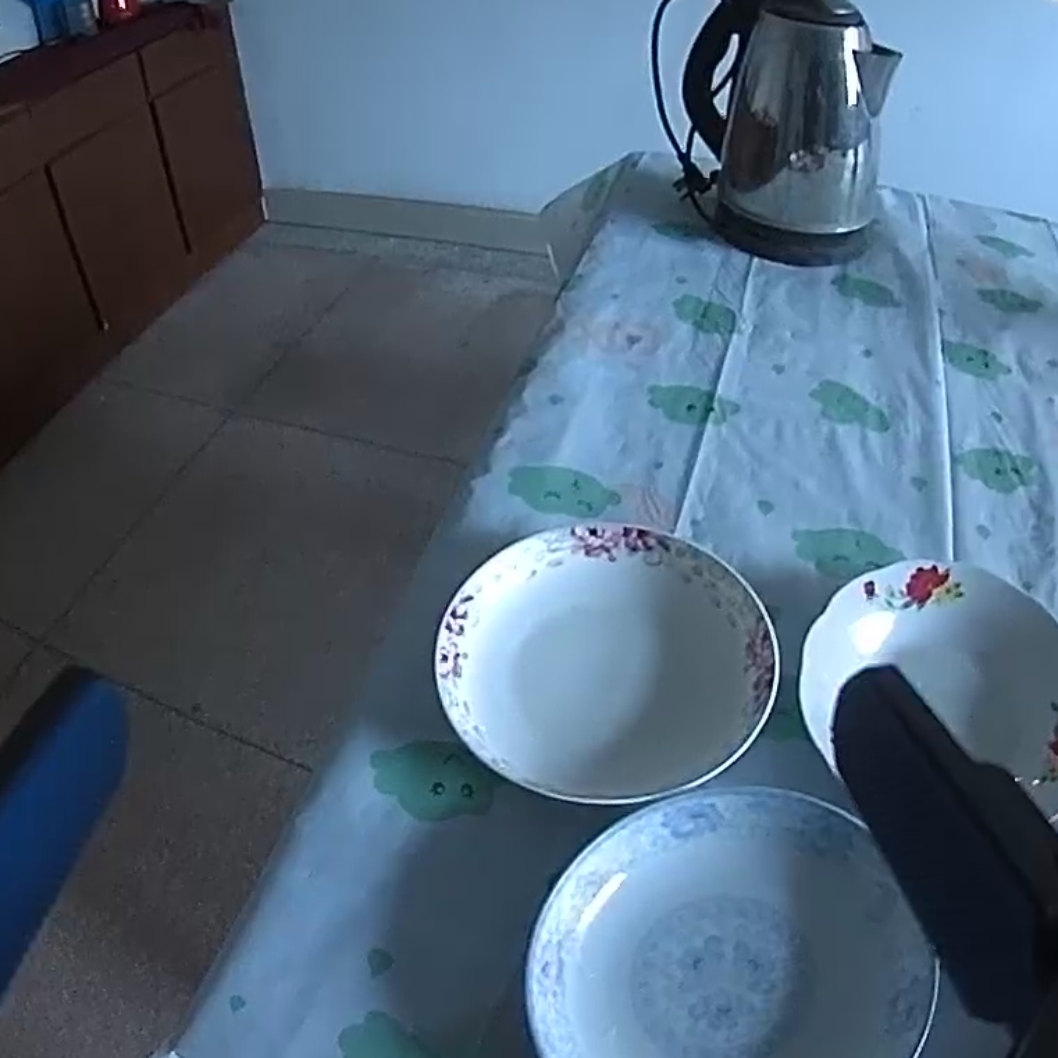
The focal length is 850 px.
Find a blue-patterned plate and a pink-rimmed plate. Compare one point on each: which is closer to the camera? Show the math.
Blue-patterned plate: pixel (727, 972), depth ≈ 30.3 cm
Pink-rimmed plate: pixel (605, 663), depth ≈ 44.0 cm
Depths: 30.3 < 44.0
Closer to the camera: blue-patterned plate
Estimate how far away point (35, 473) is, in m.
1.816
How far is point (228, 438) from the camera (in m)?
1.876
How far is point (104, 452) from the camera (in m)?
1.863
